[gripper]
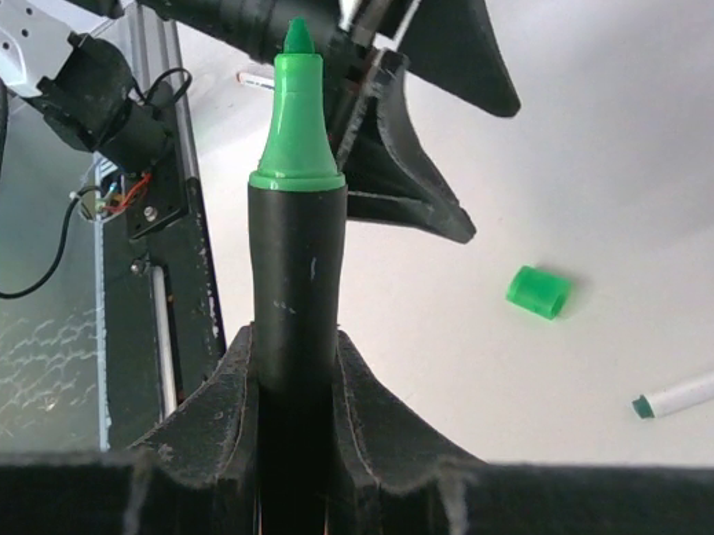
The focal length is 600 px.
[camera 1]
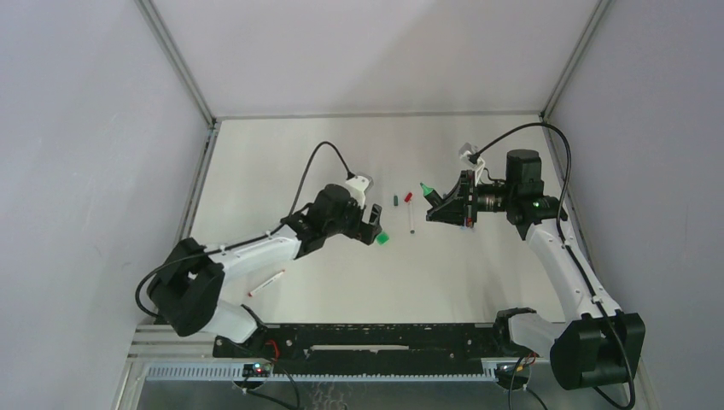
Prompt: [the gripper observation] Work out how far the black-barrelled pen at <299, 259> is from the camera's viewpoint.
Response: Somewhere near 0.092 m.

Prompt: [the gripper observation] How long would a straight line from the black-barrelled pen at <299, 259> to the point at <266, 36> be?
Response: approx 0.206 m

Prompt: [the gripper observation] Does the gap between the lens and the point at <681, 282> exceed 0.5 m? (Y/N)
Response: N.

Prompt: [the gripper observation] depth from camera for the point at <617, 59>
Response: I'd say 0.435 m.

